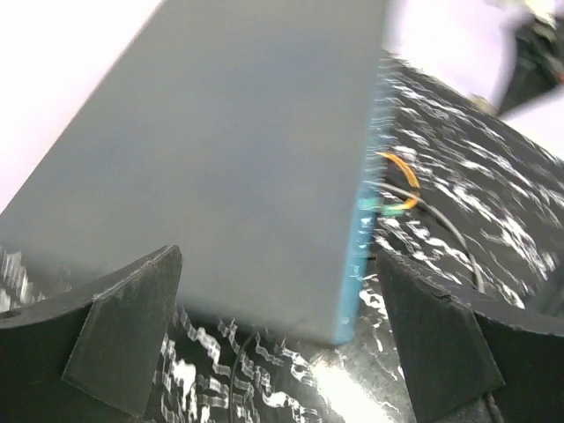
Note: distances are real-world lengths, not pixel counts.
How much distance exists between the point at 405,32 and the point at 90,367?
108.7 centimetres

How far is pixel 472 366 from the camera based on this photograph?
77mm

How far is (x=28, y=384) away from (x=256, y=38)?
407mm

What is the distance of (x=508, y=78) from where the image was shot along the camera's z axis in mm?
480

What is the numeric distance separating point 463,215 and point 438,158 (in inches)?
5.68

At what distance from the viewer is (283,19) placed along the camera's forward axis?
414 mm

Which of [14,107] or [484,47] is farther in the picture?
[484,47]

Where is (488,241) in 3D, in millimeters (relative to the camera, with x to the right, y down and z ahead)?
(389, 50, 645)

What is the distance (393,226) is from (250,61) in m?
0.413

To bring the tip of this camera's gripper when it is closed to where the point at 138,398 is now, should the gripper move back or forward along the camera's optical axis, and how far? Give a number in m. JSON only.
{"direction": "back", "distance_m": 0.040}

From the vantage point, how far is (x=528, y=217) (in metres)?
0.677

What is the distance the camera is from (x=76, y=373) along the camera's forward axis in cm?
7.5

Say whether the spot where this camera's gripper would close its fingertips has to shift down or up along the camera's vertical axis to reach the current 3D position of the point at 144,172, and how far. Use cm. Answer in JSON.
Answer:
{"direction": "up", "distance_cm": 5.6}

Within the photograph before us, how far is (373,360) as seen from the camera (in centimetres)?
52.5

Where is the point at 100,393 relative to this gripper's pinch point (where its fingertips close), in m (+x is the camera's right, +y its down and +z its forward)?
(-0.044, 0.026, -0.064)

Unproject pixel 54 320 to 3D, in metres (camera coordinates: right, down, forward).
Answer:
(-0.047, 0.022, 0.070)

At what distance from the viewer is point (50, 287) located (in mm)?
551

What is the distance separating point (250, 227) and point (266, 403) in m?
0.334

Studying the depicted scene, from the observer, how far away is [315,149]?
0.318 meters

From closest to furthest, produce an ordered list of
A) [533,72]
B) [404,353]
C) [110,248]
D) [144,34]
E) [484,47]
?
[404,353], [110,248], [144,34], [533,72], [484,47]

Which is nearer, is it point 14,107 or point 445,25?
point 14,107

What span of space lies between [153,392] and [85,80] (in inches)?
18.36

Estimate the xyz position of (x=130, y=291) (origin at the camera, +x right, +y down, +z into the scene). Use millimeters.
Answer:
(-45, 23, 102)

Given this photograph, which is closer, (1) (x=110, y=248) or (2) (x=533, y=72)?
(1) (x=110, y=248)

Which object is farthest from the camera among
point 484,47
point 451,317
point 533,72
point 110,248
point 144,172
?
point 484,47

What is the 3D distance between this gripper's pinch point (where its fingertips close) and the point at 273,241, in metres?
0.124

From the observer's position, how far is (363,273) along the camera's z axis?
1.959ft
